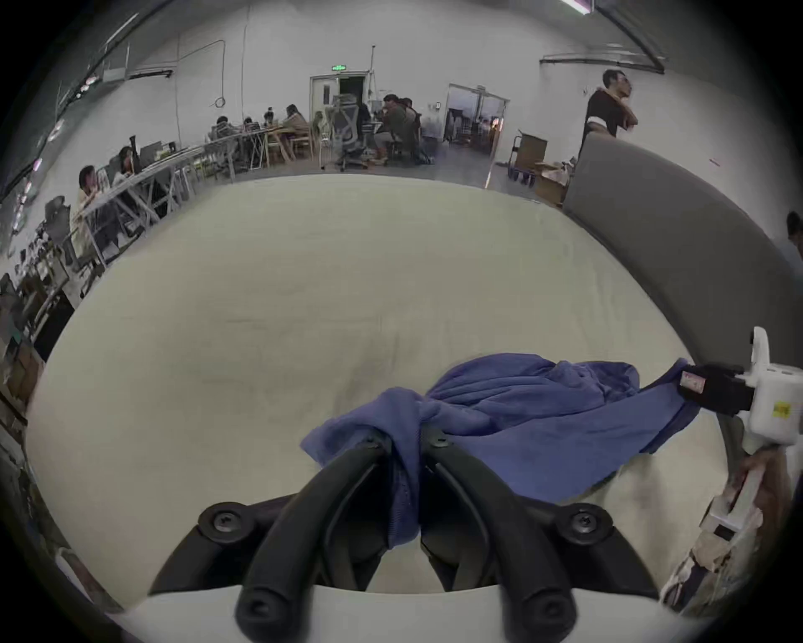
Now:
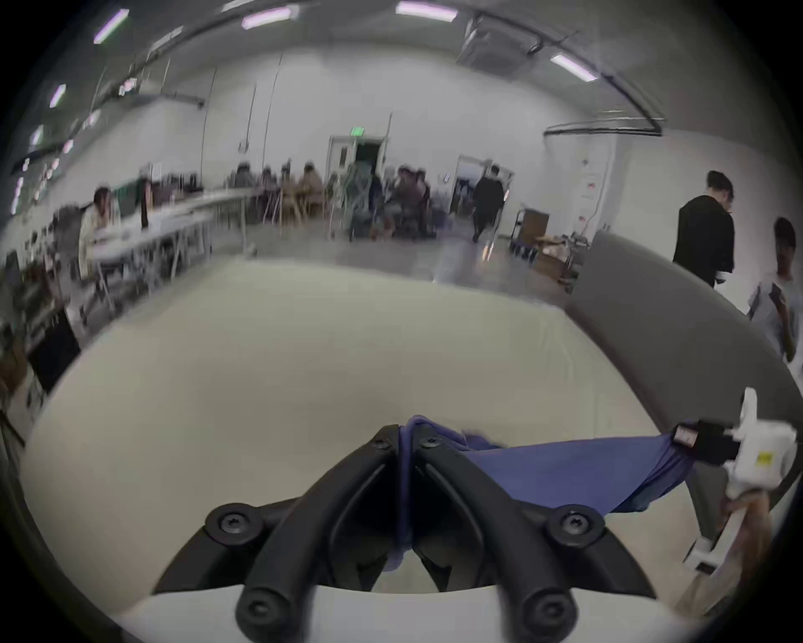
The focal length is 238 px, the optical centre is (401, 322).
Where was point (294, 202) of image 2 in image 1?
[280, 144]
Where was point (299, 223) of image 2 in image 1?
[288, 164]
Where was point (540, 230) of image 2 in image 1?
[539, 156]
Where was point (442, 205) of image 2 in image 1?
[434, 132]
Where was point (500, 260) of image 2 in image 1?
[499, 183]
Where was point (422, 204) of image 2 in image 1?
[413, 131]
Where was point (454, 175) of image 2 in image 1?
[445, 103]
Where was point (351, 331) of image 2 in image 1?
[349, 205]
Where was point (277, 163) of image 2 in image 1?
[257, 113]
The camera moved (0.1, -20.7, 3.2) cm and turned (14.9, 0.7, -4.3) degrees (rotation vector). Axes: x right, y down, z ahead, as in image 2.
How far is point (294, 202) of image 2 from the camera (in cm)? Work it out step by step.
Match in image 1: (280, 144)
Lens distortion: too large to triangulate
Estimated depth ≈ 377.1 cm
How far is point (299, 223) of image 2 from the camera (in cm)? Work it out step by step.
Match in image 1: (288, 164)
Lens distortion: too large to triangulate
Estimated depth ≈ 405.3 cm
